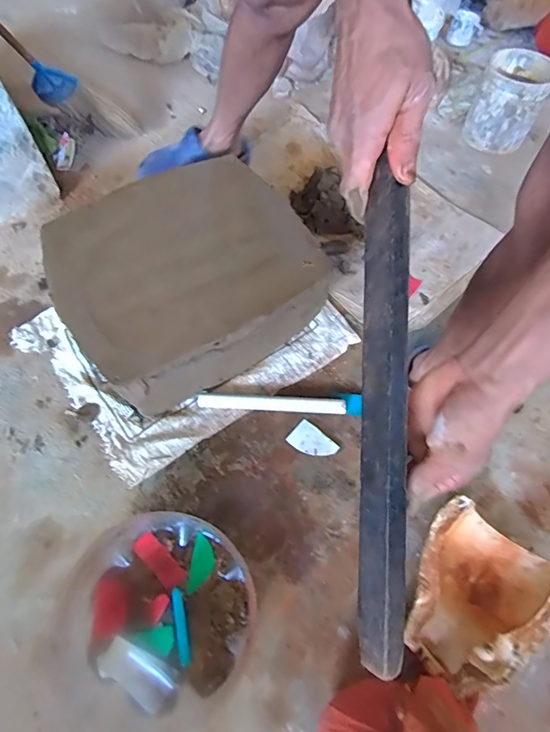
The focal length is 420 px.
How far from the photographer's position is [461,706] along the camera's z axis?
1.709ft

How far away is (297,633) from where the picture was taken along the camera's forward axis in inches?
23.65

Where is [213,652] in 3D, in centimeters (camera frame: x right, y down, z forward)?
(-8.4, 38.8, 56.4)

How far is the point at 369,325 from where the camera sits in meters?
0.338

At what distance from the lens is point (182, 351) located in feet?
2.009

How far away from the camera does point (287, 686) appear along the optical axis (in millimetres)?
567

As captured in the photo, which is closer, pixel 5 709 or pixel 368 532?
pixel 368 532

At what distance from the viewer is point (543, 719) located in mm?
563

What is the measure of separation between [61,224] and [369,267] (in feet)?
1.831

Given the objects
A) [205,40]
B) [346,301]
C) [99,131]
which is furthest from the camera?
[205,40]

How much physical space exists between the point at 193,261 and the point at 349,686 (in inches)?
25.93

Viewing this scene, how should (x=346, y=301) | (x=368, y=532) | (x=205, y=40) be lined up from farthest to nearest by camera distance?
(x=205, y=40) → (x=346, y=301) → (x=368, y=532)

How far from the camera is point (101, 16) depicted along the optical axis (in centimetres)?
137.4

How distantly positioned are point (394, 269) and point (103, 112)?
1155 mm

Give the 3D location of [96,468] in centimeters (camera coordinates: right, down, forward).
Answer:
(-30.5, 17.5, 71.1)

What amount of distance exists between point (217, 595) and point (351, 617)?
0.197m

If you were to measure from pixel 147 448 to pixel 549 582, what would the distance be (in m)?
0.628

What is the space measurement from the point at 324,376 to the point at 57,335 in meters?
0.528

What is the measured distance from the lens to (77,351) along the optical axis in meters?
0.799

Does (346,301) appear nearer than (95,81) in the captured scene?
Yes

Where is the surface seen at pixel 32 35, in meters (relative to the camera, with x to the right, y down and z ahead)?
(-0.751, -1.025, 1.290)

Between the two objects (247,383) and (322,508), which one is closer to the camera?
(322,508)

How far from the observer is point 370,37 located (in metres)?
0.302
